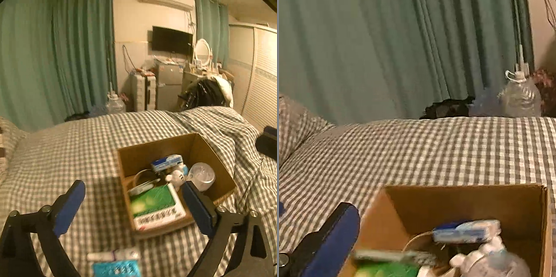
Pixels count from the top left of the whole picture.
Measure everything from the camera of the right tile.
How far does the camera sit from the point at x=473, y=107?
181.8 centimeters

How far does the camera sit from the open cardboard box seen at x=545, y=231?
21.8 centimeters

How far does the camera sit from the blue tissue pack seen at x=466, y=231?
28.6 centimeters

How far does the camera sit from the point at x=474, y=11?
185.0 centimeters

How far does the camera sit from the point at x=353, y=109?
136.5 centimeters

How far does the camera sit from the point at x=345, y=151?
66.3 centimeters

